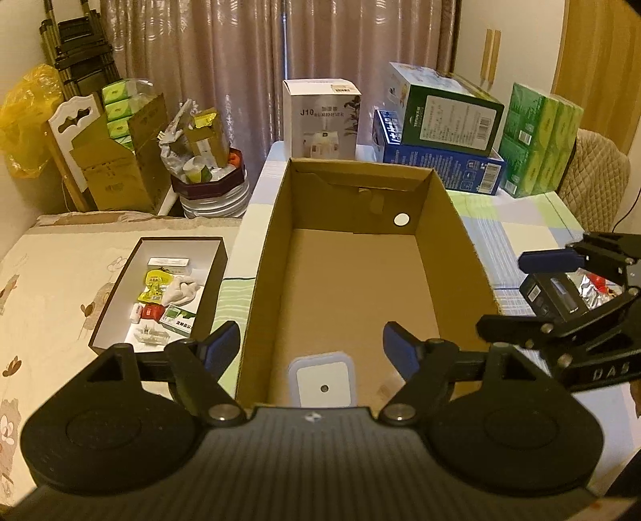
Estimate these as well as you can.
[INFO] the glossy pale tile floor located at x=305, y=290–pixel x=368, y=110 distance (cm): not visible
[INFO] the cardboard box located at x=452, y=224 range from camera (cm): 33.0
